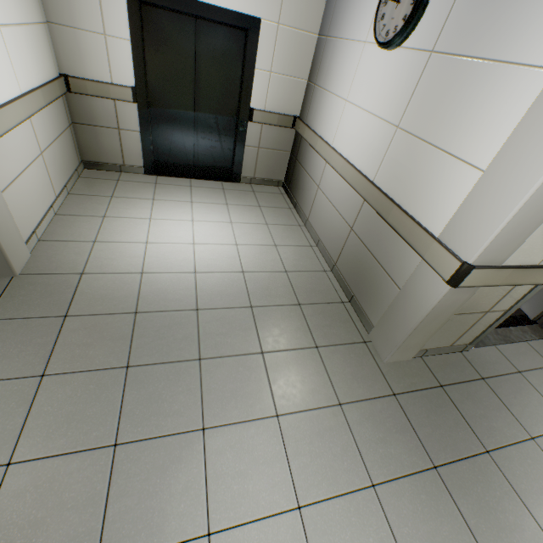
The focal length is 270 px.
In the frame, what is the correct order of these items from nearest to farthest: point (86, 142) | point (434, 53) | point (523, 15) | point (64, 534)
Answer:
point (64, 534)
point (523, 15)
point (434, 53)
point (86, 142)

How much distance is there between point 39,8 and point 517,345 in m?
6.15

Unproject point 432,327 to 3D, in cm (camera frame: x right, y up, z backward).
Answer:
(128, -44, -215)

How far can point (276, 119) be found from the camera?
4.09 meters

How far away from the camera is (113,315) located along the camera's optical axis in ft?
7.34

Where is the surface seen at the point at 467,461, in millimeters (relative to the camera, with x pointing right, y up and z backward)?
(1390, -1342, -1921)

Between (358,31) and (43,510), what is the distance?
14.3ft

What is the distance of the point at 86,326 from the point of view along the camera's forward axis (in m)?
2.12

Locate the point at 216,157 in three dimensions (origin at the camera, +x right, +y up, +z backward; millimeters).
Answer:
(-891, 1859, -4422)

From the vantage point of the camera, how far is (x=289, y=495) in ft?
5.16

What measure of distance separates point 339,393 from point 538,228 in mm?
1692

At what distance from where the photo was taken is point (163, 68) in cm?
352

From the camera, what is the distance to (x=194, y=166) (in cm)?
444

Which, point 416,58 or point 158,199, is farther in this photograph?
point 158,199

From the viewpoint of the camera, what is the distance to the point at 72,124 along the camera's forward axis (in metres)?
3.60

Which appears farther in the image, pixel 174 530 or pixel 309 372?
pixel 309 372

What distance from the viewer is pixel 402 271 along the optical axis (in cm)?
223

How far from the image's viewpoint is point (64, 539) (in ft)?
4.21

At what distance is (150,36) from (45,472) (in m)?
4.34

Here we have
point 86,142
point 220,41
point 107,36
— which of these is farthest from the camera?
point 86,142

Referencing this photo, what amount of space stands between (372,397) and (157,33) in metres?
4.59

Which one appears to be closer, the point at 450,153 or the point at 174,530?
the point at 174,530

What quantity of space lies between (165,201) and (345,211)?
2.41 m
